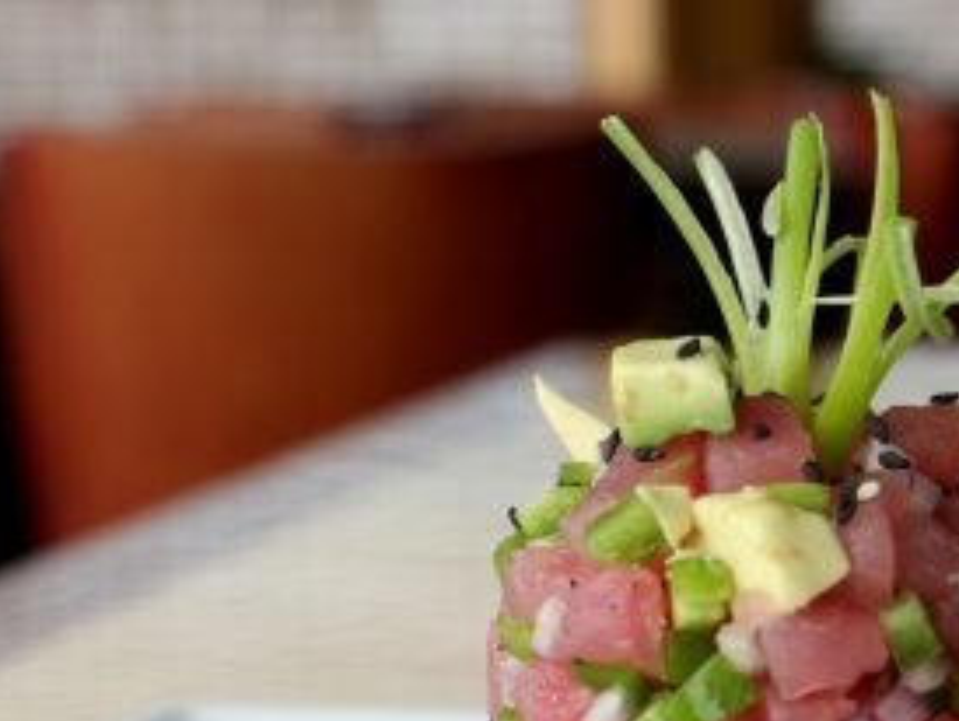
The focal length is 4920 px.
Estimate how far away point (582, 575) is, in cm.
50.0
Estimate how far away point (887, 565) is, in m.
0.491
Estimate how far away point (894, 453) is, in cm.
50.1
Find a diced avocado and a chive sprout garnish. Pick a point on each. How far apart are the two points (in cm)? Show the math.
Diced avocado: pixel (771, 547), depth ≈ 48.5 cm
Chive sprout garnish: pixel (810, 264), depth ≈ 50.1 cm
Offset in the image plane ≈ 3.0 cm
Depth offset = 50.1 − 48.5 = 1.6 cm
Distance = √(offset in the image plane² + depth offset²) = √(3.0² + 1.6²) = 3.4 cm
